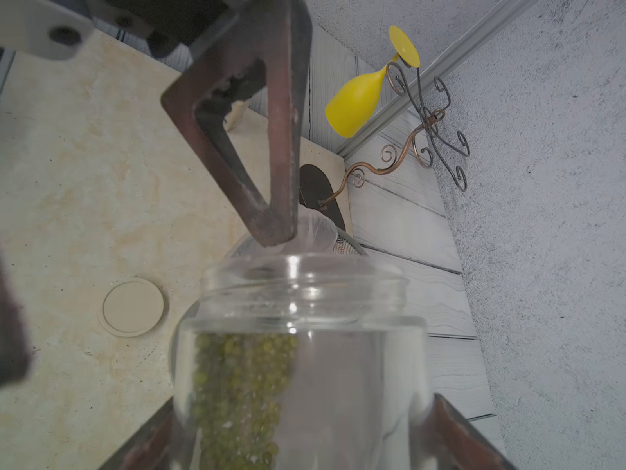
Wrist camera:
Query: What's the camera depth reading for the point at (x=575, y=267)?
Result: Approximately 42.2cm.
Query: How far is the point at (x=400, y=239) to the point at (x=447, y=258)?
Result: The distance is about 11.8cm.
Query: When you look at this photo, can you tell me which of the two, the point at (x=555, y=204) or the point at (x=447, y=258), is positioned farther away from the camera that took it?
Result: It's the point at (x=447, y=258).
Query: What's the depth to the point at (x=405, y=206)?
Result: Roughly 66.8cm from the viewpoint.
